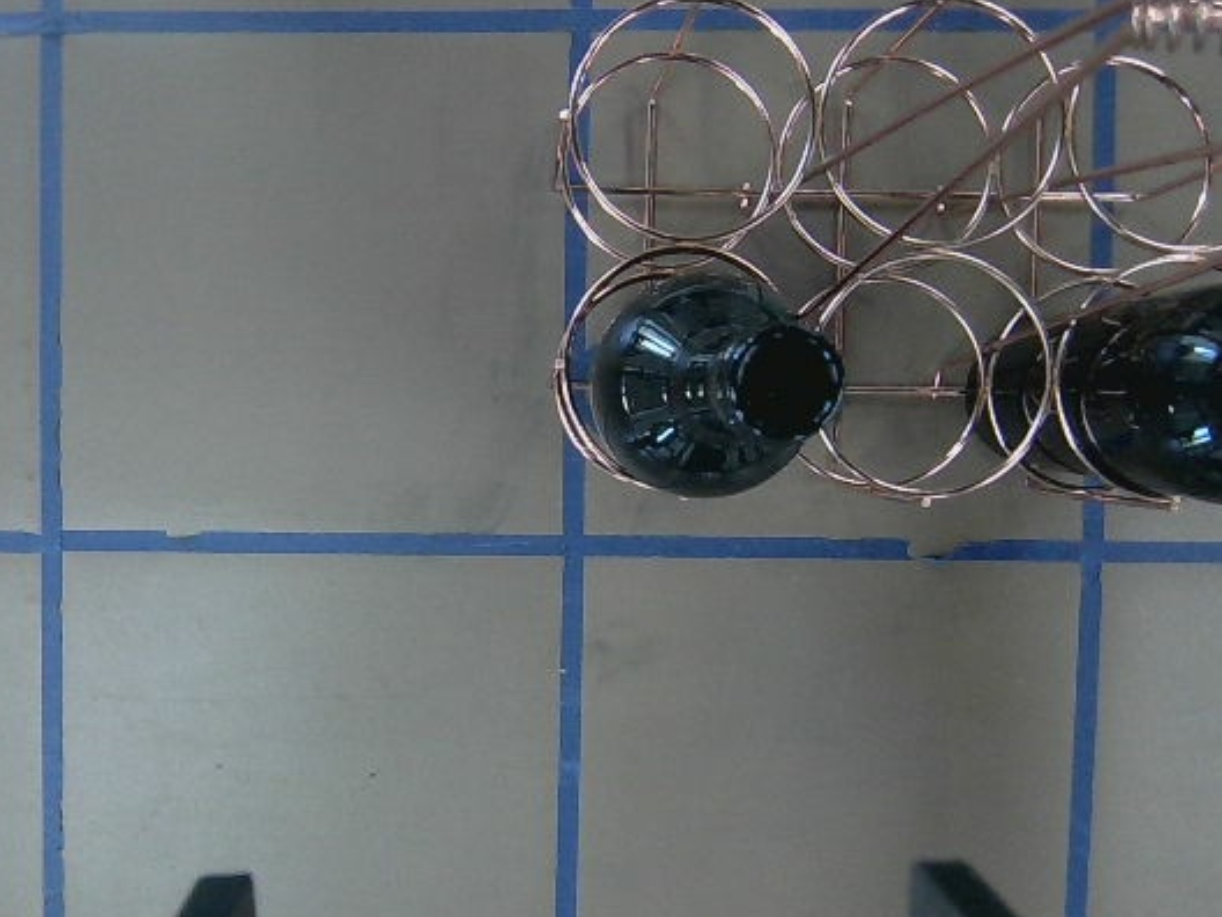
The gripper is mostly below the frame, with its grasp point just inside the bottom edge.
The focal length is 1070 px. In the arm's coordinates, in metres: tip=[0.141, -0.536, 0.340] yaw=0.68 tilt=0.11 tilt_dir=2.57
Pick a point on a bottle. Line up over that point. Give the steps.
Bottle: pixel (709, 387)
Going straight down, the gripper lands at: (549, 629)
Error right in the picture ≈ 0.037 m
Error up in the picture ≈ 0.087 m
Picture right, in the arm's axes = (cos(yaw), sin(yaw)) = (cos(0.68), sin(0.68)) = (0.778, 0.629)
Picture up, in the arm's axes = (-sin(yaw), cos(yaw)) = (-0.629, 0.778)
Move = error right · picture right + error up · picture up = 0.037 · (0.778, 0.629) + 0.087 · (-0.629, 0.778) = (-0.026, 0.091) m
Target = tip + move = (0.141, -0.536) + (-0.026, 0.091) = (0.115, -0.445) m
Distance to move = √((-0.026)² + 0.091²) = 0.095 m
Already lined up (within 0.02 m)? 0.095 ≥ 0.02, so no
